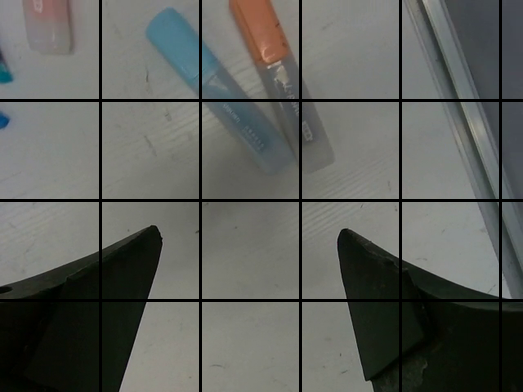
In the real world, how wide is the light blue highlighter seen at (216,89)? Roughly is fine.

about 2 centimeters

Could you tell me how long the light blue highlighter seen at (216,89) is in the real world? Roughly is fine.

about 12 centimeters

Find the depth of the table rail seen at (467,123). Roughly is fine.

about 22 centimeters

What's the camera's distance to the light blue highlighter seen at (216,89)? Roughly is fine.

about 20 centimeters

